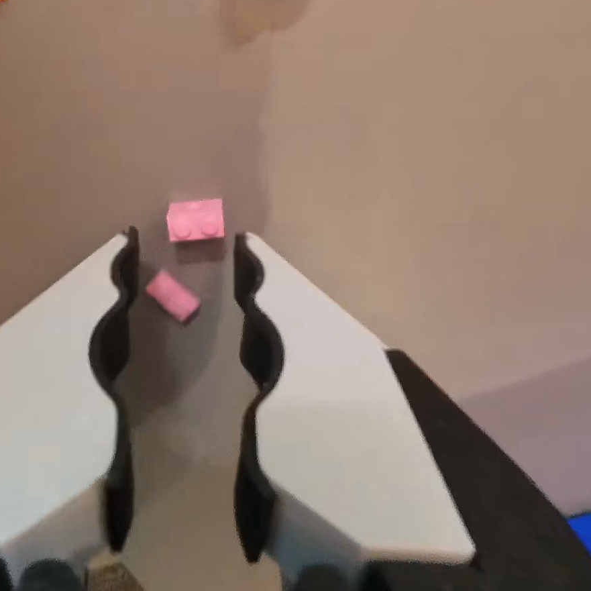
Camera-to-point [311, 36] range?
=> 14.7 cm
I want to know how far the small pink brick located at [194, 219] is from the camera.
=> 15.2 cm
Checking: how far is point [390, 35] from my camera right now?
=> 15.1 cm
In this image, which is closer: point [441, 396] or point [184, 568]?
=> Point [441, 396]
Is point [302, 151] less than 39 cm away from where the picture was taken? (yes/no)
=> Yes
Point [86, 457]: less than 10 cm from camera? (yes/no)
=> Yes
